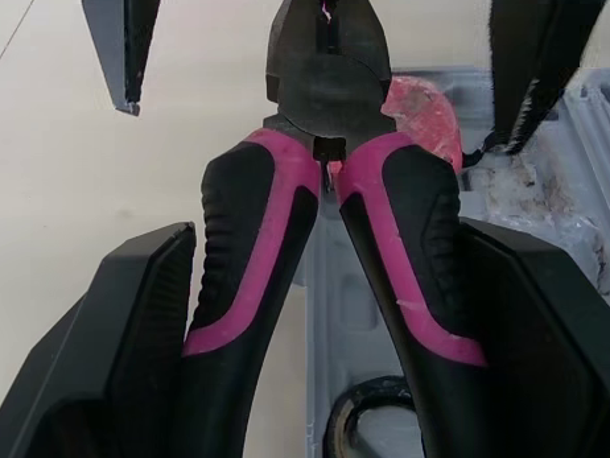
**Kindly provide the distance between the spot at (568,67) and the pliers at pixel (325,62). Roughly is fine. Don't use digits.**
six centimetres

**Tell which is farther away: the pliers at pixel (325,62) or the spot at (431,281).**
the pliers at pixel (325,62)

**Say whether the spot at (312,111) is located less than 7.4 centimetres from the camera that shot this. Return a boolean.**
false

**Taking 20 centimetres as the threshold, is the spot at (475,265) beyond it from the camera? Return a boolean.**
false

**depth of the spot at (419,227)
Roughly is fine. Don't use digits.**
nine centimetres

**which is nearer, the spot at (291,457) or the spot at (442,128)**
the spot at (291,457)

